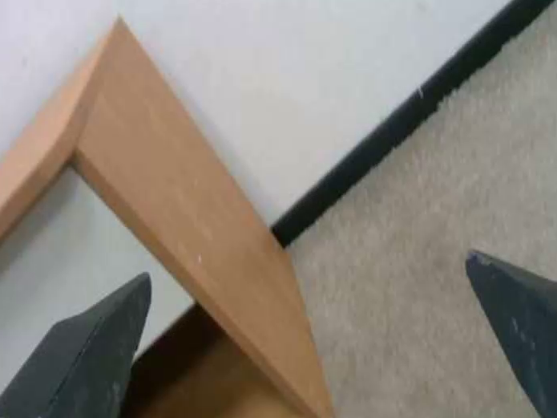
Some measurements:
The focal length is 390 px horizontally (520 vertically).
Looking through the camera, the table seen at (198, 209) is about 48.6 cm away.
The picture puts the spot at pixel (140, 367) at a depth of 78.0 cm.
Straight-line distance, the table seen at (198, 209) to the spot at pixel (204, 180): 8.3 cm.
